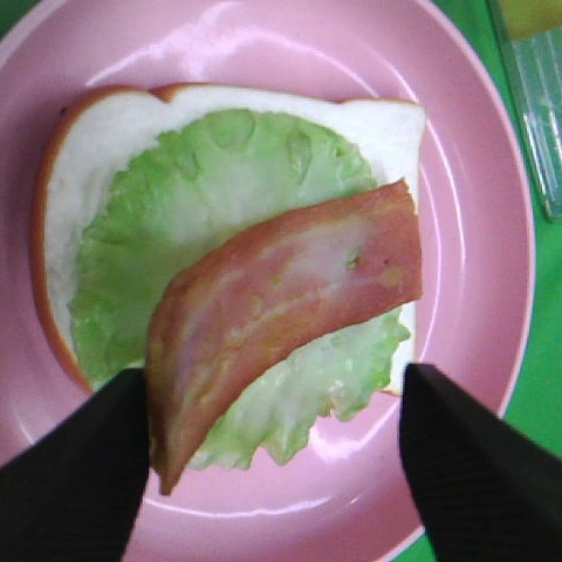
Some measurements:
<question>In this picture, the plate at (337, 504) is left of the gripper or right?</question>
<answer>Looks like right.</answer>
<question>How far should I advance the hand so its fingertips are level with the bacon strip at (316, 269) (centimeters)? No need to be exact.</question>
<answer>The bacon strip at (316, 269): 6 cm.</answer>
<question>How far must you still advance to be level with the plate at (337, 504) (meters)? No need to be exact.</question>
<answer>About 0.06 m along the axis.</answer>
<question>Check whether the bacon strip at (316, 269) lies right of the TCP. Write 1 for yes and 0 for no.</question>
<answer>1</answer>
